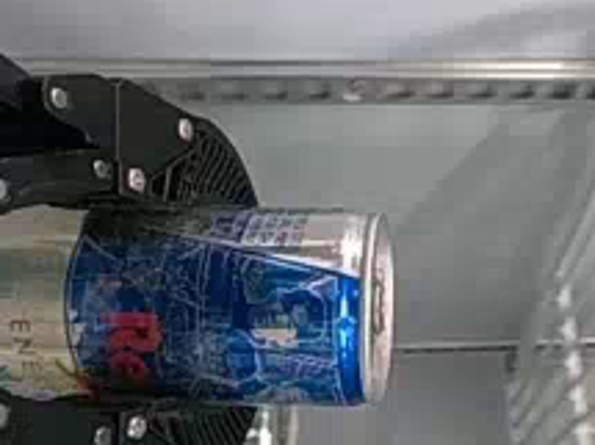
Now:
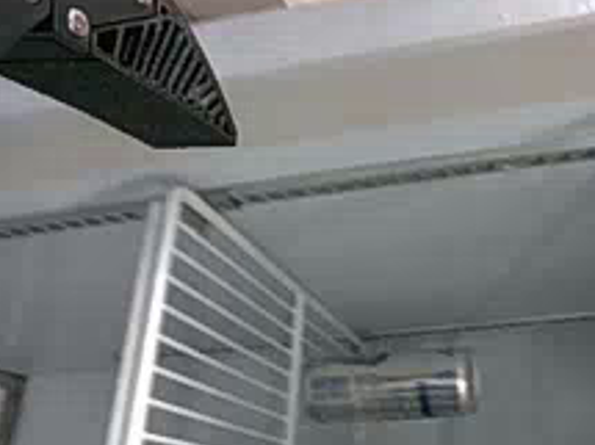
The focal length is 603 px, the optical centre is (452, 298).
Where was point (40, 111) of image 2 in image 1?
out of view
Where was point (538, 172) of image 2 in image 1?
[403, 115]
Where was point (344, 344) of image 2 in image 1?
hidden
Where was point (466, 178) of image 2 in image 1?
[284, 109]
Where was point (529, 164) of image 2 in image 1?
[392, 98]
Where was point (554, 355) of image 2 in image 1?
[406, 395]
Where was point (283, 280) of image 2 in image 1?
out of view
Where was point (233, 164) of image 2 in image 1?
out of view
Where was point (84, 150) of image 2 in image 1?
out of view
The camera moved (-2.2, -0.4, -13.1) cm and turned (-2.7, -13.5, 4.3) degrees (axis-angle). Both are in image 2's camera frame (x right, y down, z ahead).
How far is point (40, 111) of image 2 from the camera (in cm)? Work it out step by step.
Match in image 1: out of view, so can't triangulate
Depth ~ 28.6 cm
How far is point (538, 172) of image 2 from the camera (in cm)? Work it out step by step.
Match in image 1: (403, 115)
Lens distortion: small
With the camera's turn undone = (403, 115) rotated by (2.7, 13.5, -4.3) degrees = (531, 81)
Parallax in y = 81 - 172 = -91 px
Pixels from centre = 81 - 298 = -217 px
Depth = (focal length * move down - pixels from centre * move ahead) / parallax = (603 * (-0.4) - (-217) * (-13.1)) / (-91) = (-241.2 - 2842.7) / (-91) = -3083.9 / (-91) = 33.9 cm
